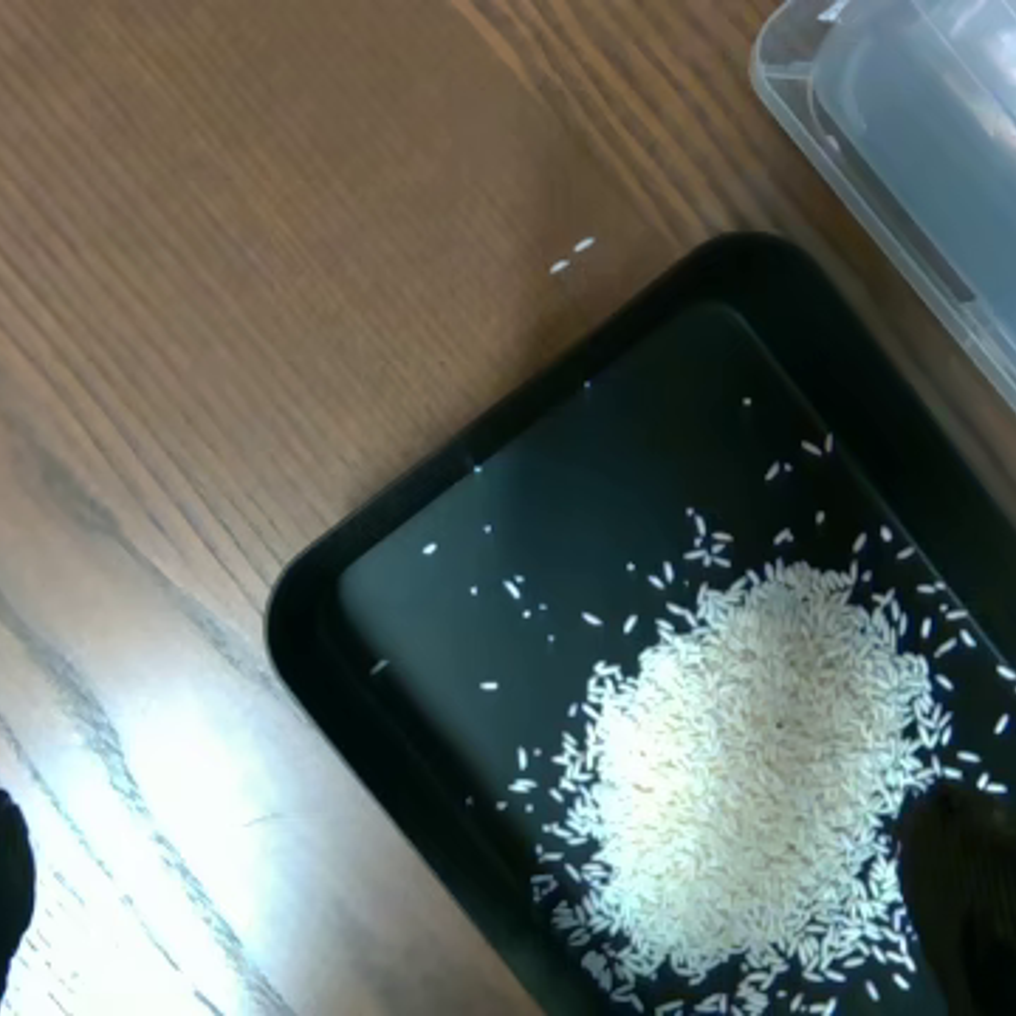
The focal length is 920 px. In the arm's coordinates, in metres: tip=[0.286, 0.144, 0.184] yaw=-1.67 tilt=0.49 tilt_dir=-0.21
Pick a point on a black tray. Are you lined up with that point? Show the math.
Black tray: pixel (738, 368)
Going straight down, the gripper lands at: (418, 639)
Error right in the image ≈ 0.100 m
Error up in the image ≈ 0.086 m
Image right, in the arm's axes = (cos(yaw), sin(yaw)) = (cos(-1.67), sin(-1.67)) = (-0.099, -0.995)
Image up, in the arm's axes = (-sin(yaw), cos(yaw)) = (0.995, -0.099)
Move = error right · image right + error up · image up = 0.100 · (-0.099, -0.995) + 0.086 · (0.995, -0.099) = (0.076, -0.108) m
Goal = tip + move = (0.286, 0.144) + (0.076, -0.108) = (0.362, 0.036) m
Length of the move = √(0.076² + (-0.108)²) = 0.132 m
Lined up (within 0.02 m)? 0.132 ≥ 0.02, so no
